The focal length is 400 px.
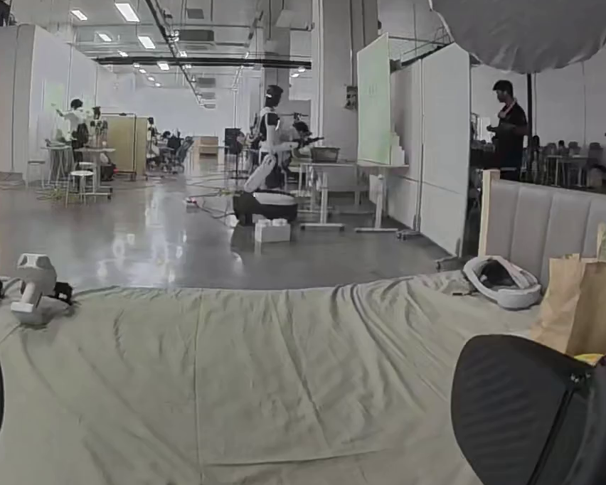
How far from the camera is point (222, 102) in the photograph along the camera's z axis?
716.6cm

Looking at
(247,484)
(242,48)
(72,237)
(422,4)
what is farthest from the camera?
(242,48)

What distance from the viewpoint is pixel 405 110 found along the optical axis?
422.8cm

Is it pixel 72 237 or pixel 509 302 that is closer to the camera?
pixel 509 302

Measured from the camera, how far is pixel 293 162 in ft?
15.185

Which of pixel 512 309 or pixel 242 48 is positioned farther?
pixel 242 48

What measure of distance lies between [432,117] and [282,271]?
6.426 ft

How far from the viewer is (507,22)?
1.237 metres

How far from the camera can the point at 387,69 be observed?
415.2cm

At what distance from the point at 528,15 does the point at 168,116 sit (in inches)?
271.56

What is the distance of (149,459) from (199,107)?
24.070 feet

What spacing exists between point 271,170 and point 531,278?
3507mm

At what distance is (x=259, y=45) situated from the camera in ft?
23.494

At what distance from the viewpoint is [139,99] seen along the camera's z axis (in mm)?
6802

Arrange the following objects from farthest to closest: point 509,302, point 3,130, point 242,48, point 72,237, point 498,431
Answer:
point 242,48 → point 3,130 → point 72,237 → point 509,302 → point 498,431

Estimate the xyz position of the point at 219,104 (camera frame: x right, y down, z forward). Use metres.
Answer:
(-1.555, -2.590, 7.164)

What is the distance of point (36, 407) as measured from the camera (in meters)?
0.600

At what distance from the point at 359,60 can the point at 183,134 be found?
380.6 centimetres

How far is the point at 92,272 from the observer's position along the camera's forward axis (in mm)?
2775

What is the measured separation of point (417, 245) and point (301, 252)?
44.56 inches

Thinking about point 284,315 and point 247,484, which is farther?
point 284,315

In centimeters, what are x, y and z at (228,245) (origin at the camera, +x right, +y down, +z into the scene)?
(-69.2, 3.9, 378.0)

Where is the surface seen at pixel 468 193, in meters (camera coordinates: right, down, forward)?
(1.321, -0.329, 3.076)
